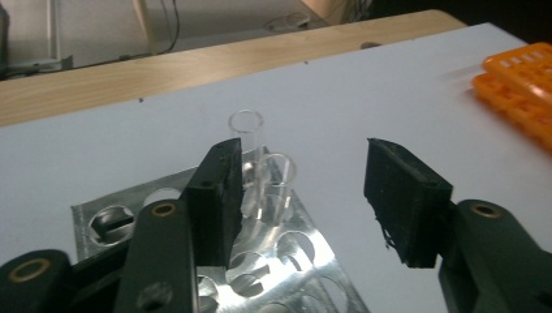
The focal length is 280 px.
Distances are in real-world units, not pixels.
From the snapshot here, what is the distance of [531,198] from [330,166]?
0.19 metres

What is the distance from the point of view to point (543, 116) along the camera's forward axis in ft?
1.00

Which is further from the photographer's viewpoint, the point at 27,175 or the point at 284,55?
the point at 284,55

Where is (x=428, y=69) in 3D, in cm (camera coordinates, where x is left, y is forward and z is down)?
(-21.0, 38.5, -11.9)

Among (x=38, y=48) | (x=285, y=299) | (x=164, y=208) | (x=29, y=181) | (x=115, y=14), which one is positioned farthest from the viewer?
(x=115, y=14)

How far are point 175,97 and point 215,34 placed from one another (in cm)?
152.3

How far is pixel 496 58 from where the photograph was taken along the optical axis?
0.33m

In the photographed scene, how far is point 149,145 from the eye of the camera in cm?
24.8

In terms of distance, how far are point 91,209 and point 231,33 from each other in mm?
1726

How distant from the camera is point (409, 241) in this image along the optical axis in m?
0.08

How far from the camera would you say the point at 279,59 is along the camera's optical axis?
0.39 m

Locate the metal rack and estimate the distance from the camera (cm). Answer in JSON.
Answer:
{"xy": [225, 283], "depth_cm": 11.6}

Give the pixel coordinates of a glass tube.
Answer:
[249,162]

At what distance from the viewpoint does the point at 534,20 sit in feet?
3.02

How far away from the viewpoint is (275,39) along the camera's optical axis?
1.399 feet

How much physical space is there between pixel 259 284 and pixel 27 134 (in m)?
0.25

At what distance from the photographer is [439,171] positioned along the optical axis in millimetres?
269

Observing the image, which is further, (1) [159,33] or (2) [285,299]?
(1) [159,33]

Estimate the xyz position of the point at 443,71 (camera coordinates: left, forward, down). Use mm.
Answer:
(-230, 386, -118)
